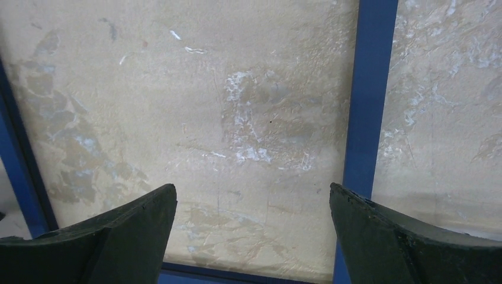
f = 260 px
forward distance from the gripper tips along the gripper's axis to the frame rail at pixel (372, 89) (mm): 62
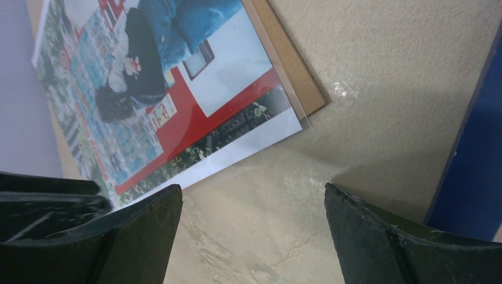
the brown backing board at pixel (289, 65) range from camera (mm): 146
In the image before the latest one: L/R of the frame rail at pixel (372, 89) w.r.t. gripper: right
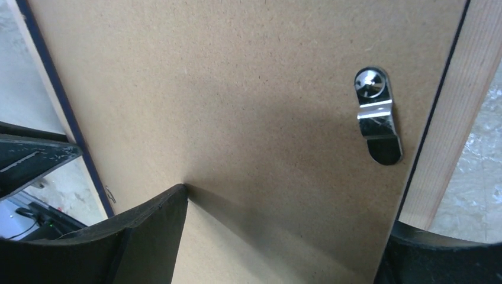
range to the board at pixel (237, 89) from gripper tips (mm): 71
